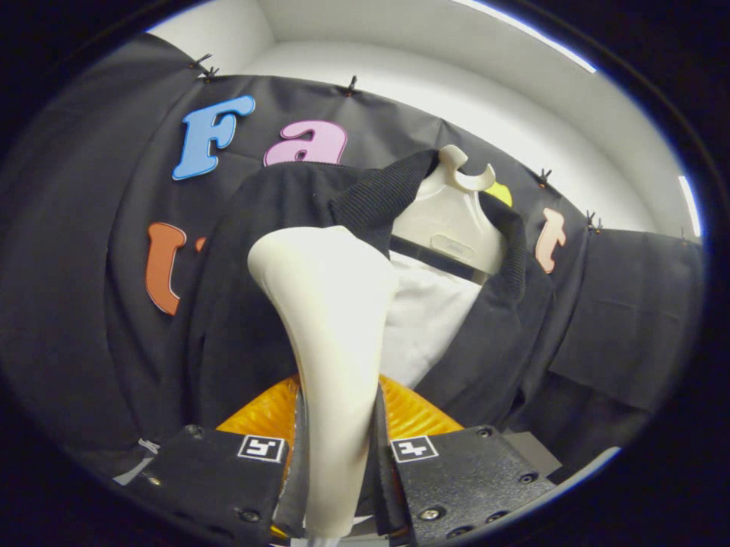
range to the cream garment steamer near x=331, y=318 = 5 in.
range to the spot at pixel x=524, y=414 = 9 in.
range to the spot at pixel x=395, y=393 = 4 in.
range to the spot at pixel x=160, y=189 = 20 in.
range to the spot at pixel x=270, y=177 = 8 in.
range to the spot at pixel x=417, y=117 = 25 in.
